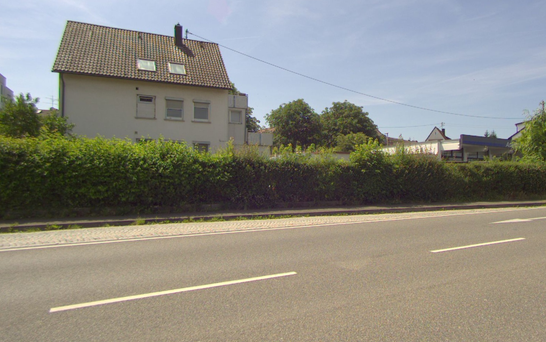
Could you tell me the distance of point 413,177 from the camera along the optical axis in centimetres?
1570

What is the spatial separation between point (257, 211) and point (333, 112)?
46.7 metres

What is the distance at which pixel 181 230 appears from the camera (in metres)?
8.78

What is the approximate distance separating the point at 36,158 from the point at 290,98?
4319 centimetres

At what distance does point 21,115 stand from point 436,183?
2102 cm

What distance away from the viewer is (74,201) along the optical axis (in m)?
11.7

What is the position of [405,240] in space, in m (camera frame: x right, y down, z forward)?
(2.81, 1.41, 7.55)

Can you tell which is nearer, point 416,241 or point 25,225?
point 416,241

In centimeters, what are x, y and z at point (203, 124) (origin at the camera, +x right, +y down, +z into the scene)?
(-497, -322, 2639)

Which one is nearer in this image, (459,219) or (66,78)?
(459,219)

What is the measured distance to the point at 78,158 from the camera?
11.5m

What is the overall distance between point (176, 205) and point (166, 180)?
934 millimetres

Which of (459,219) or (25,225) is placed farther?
(459,219)

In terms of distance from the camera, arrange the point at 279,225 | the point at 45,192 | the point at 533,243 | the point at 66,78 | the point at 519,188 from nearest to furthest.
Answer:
the point at 533,243 → the point at 279,225 → the point at 45,192 → the point at 519,188 → the point at 66,78

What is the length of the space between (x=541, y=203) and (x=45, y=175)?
19.3 meters

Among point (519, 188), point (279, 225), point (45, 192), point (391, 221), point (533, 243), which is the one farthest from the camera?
point (519, 188)

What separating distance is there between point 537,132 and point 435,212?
40.6 feet

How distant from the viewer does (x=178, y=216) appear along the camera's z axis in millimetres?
11439

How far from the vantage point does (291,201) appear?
1411 cm

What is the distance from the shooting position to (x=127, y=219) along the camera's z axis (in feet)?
35.7

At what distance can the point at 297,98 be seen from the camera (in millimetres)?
51891

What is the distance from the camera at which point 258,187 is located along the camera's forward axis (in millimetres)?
13717

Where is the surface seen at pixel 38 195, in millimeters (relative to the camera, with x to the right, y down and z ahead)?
(-7045, 709, 11341)
